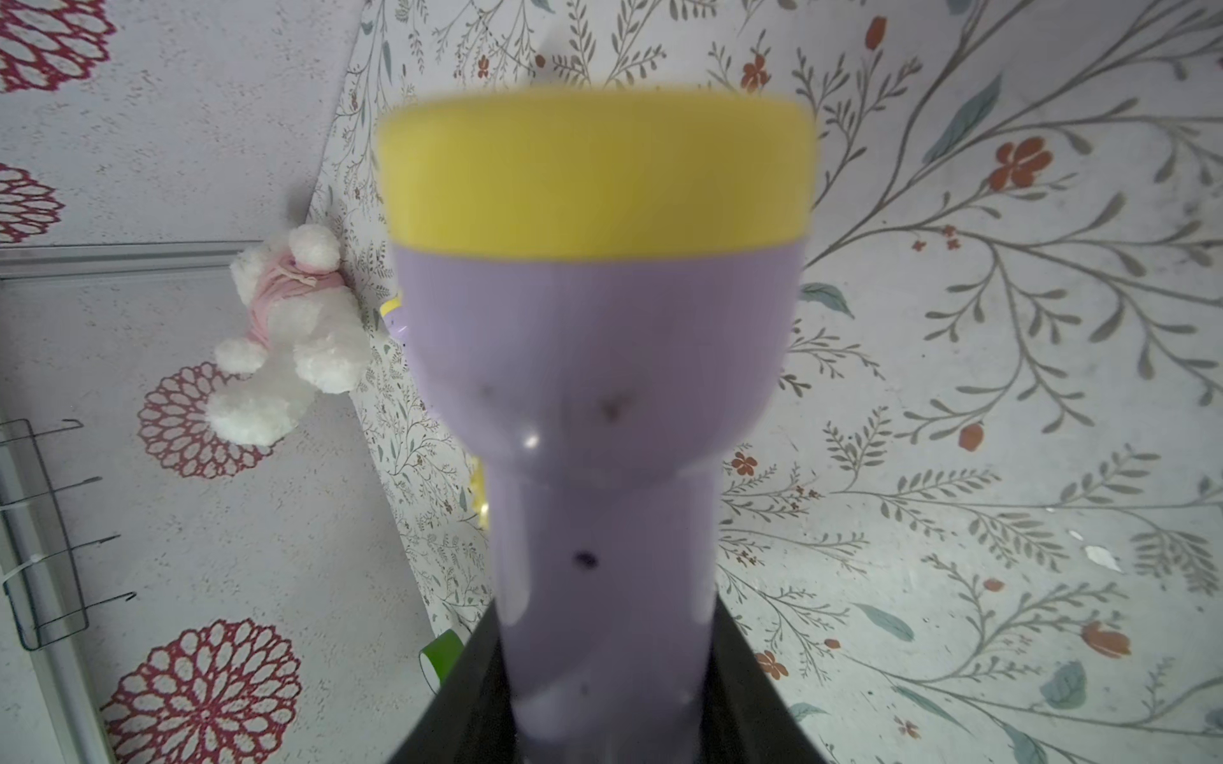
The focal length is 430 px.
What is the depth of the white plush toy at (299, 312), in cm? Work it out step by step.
True size ≈ 24.9 cm
Edge pixels: (278, 439), (314, 225)
Size in pixels = √((314 − 278)² + (439 − 225)²) = 217 px
Distance from the camera = focal length × true size / size in pixels = 430 × 24.9 / 217 = 49.3 cm
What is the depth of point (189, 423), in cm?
63.4
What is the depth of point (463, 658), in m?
0.07
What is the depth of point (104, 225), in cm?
56.5
